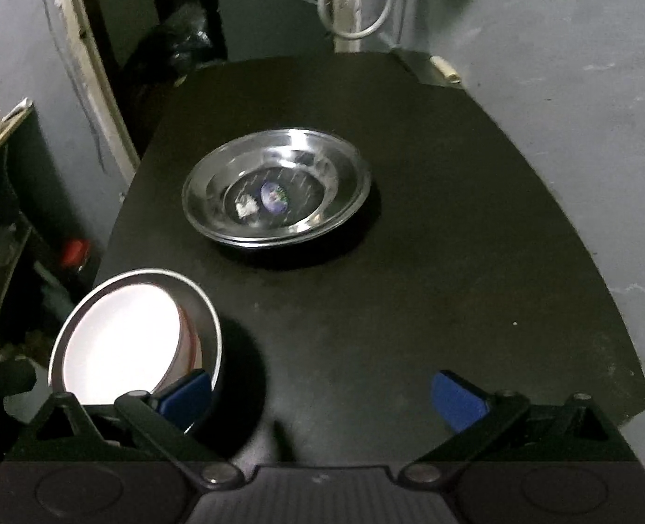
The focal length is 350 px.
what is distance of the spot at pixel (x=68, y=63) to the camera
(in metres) Depth: 0.662 m.
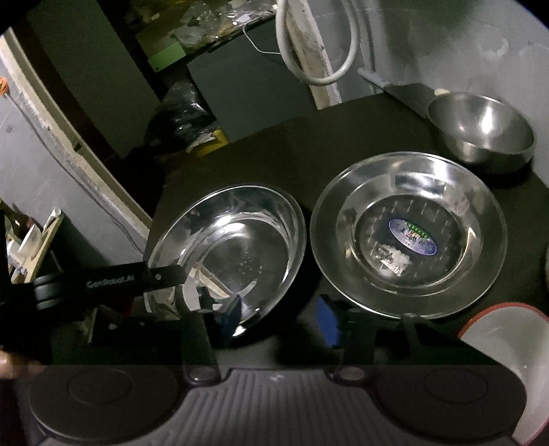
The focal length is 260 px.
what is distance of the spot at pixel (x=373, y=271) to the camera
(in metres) Depth: 0.184 m.
